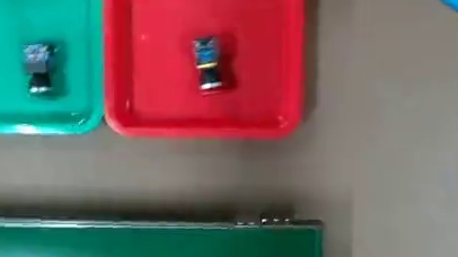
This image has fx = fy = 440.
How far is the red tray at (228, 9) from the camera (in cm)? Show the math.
Actual size ≈ 26.0 cm
Endpoints: (105, 9), (304, 9)
Size in the image = 304 − 105 = 199 px
Depth = focal length × actual size / size in the image = 440 × 26.0 / 199 = 57.5 cm
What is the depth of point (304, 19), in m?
0.593
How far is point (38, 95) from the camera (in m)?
0.618
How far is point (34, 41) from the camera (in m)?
0.613
